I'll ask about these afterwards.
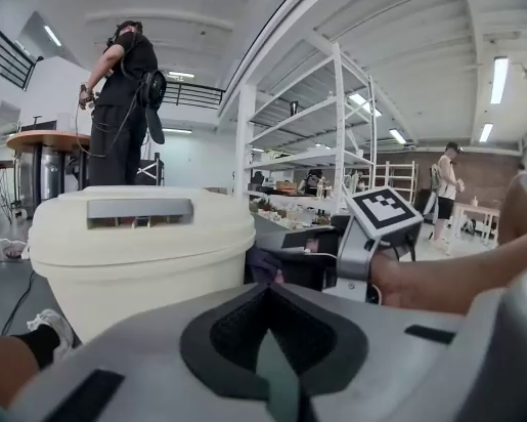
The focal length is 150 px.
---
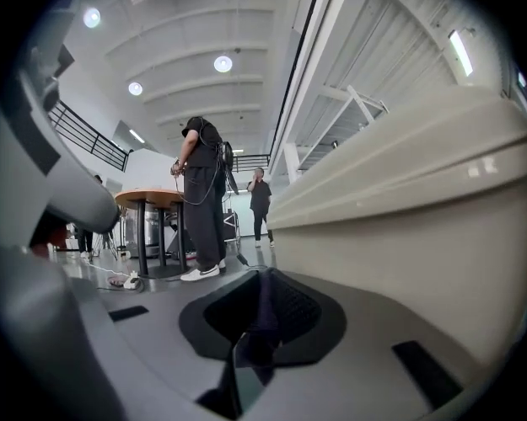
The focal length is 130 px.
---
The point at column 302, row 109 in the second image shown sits 76 in from the camera.
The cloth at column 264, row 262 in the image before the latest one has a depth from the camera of 7 in.
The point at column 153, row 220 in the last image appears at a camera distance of 70 in.
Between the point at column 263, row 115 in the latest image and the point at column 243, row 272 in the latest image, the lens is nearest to the point at column 243, row 272 in the latest image.
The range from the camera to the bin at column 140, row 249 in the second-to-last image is 3 in.
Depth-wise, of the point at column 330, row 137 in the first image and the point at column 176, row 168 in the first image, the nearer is the point at column 330, row 137 in the first image.
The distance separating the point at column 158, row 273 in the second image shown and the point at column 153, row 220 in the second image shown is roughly 49 in.
